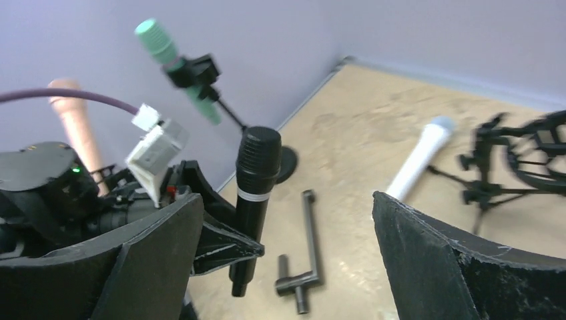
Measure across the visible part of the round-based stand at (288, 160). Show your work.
Physical size ≈ 8.2 cm
Edge pixels: (285, 180), (291, 148)
Size in the image = √((291 − 285)² + (180 − 148)²) = 33 px
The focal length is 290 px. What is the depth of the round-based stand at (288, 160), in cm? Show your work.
Depth = focal length × physical size ÷ size in the image = 290 × 8.2 ÷ 33 = 72.1 cm
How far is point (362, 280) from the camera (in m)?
0.474
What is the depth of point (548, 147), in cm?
23.7
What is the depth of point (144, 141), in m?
0.246
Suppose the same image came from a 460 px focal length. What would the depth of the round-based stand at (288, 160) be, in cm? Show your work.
Depth = focal length × physical size ÷ size in the image = 460 × 8.2 ÷ 33 = 114.3 cm
